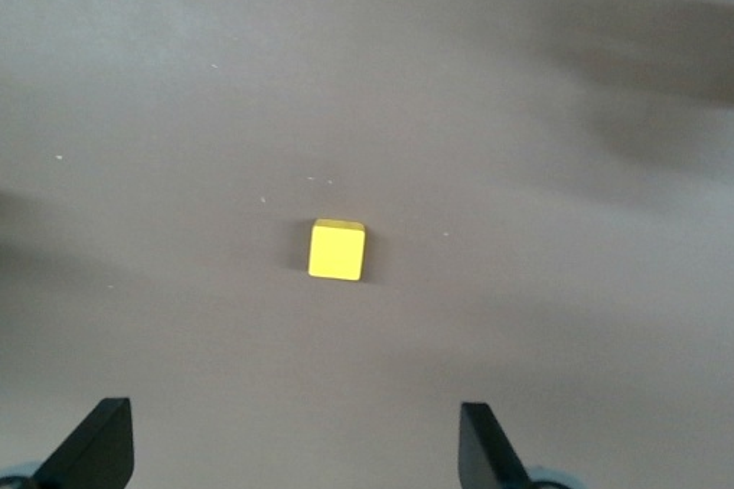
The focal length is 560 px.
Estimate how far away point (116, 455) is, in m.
0.141
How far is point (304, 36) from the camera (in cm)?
55.3
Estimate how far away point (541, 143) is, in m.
0.560
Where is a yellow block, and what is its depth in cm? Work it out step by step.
Pixel: (336, 253)
Edge pixels: (334, 277), (339, 221)
Size in pixels = sqrt((339 - 334)^2 + (277 - 221)^2) = 56 px
Physical size ≈ 5.4 cm
Distance = focal length * physical size / size in pixels = 560 * 5.4 / 56 = 54.0 cm
